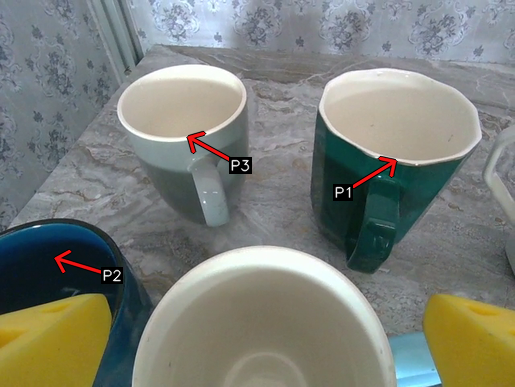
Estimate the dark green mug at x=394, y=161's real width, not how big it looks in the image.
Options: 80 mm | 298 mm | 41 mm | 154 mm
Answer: 80 mm
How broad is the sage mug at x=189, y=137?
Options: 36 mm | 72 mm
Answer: 72 mm
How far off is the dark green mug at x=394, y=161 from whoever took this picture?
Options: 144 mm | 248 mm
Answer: 144 mm
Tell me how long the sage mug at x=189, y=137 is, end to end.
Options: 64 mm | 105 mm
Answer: 105 mm
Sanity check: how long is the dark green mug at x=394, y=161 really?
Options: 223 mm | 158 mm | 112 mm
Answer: 112 mm
